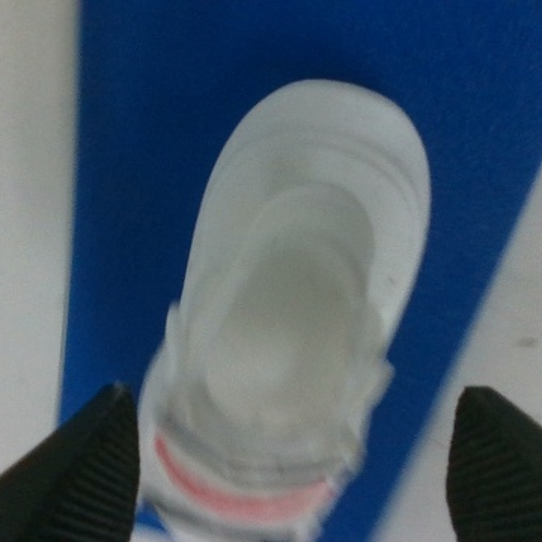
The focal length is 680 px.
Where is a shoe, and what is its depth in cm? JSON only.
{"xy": [286, 362], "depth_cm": 16.8}
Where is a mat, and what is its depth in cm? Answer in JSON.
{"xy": [476, 136], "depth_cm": 14.7}
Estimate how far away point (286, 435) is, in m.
0.17
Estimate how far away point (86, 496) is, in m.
0.10
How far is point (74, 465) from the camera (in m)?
0.09
